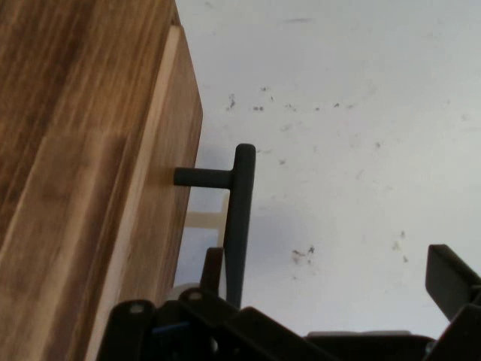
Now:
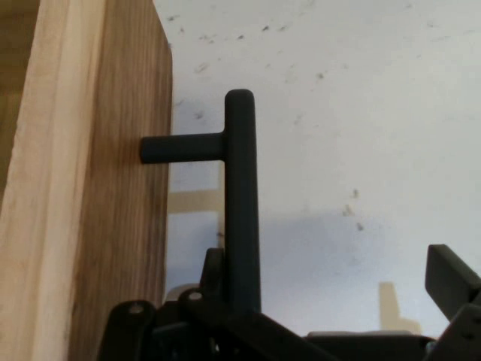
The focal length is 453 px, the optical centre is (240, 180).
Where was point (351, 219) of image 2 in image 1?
[398, 253]
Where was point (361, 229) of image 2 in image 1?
[406, 260]
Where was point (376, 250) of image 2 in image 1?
[418, 278]
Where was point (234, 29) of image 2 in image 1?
[312, 102]
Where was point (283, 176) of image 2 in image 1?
[347, 215]
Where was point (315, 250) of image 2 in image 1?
[370, 272]
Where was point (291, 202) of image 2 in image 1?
[353, 235]
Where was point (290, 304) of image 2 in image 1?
[349, 310]
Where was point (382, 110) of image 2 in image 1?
[426, 175]
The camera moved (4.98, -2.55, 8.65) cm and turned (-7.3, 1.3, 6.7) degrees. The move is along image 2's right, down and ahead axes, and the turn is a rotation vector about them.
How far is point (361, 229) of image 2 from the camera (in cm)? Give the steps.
Same point in image 1: (406, 260)
Lens distortion: small
Without the rotation = (406, 260) rotated by (7.3, -1.3, -6.7) degrees = (397, 182)
Parallax in y = 182 - 229 = -47 px
Pixels from centre = 182 - 180 = 2 px
Depth = (focal length * move down - pixels from centre * move ahead) / parallax = (453 * (-2.55) - 2 * 8.65) / (-47) = (-1155.15 - 17.3) / (-47) = -1172.45 / (-47) = 24.9 cm
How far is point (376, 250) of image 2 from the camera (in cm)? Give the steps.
Same point in image 1: (418, 278)
Lens distortion: small
Without the rotation = (418, 278) rotated by (7.3, -1.3, -6.7) degrees = (410, 198)
Parallax in y = 198 - 250 = -52 px
Pixels from centre = 198 - 180 = 18 px
Depth = (focal length * move down - pixels from centre * move ahead) / parallax = (453 * (-2.55) - 18 * 8.65) / (-52) = (-1155.15 - 155.7) / (-52) = -1310.85 / (-52) = 25.2 cm
